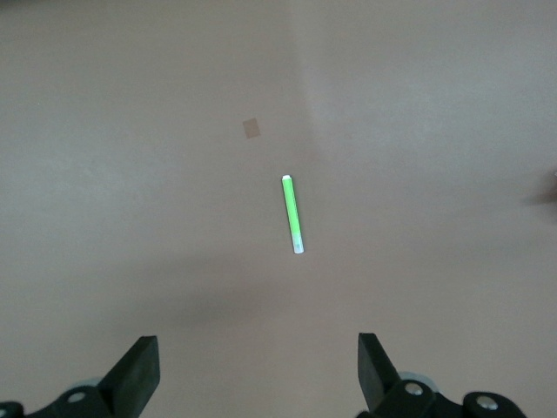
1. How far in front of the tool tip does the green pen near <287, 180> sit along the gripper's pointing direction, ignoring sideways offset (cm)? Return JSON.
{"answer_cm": 40.6}
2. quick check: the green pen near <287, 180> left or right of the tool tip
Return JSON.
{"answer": "right"}
